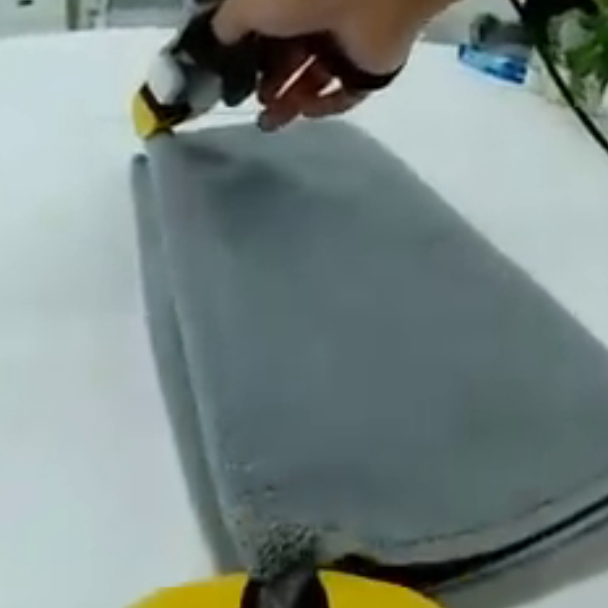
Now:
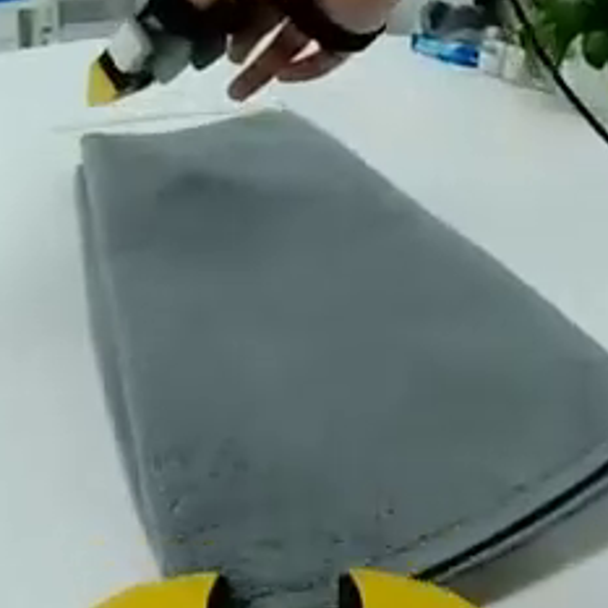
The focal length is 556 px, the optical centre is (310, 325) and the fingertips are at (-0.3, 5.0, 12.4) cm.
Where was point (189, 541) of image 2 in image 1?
[252, 527]
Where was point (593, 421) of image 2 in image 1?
out of view
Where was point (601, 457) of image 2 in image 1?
out of view
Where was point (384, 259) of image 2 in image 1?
[431, 275]
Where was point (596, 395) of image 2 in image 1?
out of view
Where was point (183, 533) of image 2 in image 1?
[248, 520]
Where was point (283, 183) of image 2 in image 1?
[337, 191]
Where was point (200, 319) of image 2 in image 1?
[255, 319]
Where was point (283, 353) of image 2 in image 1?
[334, 359]
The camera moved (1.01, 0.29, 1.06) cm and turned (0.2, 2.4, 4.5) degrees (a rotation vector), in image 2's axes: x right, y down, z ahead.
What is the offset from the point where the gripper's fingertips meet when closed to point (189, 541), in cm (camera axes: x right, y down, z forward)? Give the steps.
In image 1: (252, 527)
Lens distortion: too large to triangulate
Depth by eye ≈ 13.4 cm
Right of the camera ≈ -3.1 cm
Down from the camera ≈ 5.6 cm
From the fingertips = (right, down, depth) − fingertips = (-3.1, 5.6, 13.4) − (-0.3, 5.0, 12.4) = (-2.8, 0.6, 1.0) cm
Between the fingers? maybe
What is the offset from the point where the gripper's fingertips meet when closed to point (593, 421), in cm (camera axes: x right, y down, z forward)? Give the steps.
In image 1: out of view, so can't triangulate
Depth by eye ≈ 16.6 cm
Right of the camera ≈ 9.4 cm
Down from the camera ≈ 3.2 cm
From the fingertips = (right, down, depth) − fingertips = (9.4, 3.2, 16.6) − (-0.3, 5.0, 12.4) = (9.7, -1.8, 4.2) cm
Between the fingers? no
